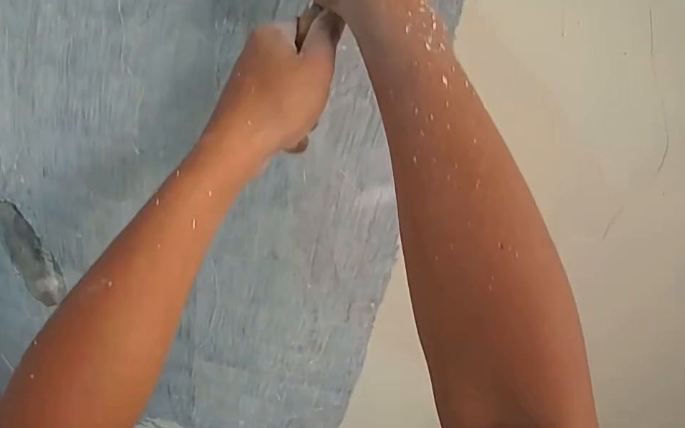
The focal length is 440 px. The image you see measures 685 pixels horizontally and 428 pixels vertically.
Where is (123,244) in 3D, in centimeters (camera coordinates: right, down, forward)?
(-11.8, 1.6, 21.8)

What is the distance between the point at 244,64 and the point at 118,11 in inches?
9.07

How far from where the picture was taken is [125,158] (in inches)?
17.99

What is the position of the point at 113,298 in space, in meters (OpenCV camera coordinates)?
(-0.117, 0.043, 0.201)

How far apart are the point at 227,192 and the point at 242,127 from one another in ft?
0.130

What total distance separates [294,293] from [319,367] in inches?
4.83

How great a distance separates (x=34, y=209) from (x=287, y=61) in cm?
47.5

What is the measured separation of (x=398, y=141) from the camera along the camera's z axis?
0.805 feet

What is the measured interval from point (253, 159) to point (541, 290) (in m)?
0.171

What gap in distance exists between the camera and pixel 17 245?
54.7cm

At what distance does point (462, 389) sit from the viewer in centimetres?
21.1

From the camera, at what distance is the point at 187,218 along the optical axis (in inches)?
8.94

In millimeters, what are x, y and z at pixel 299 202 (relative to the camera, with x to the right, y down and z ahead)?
(-44, -12, 459)

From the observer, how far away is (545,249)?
21.0 centimetres

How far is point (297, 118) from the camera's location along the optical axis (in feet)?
0.861

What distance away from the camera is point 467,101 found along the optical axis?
0.235m

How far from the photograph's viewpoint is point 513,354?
19.3 cm
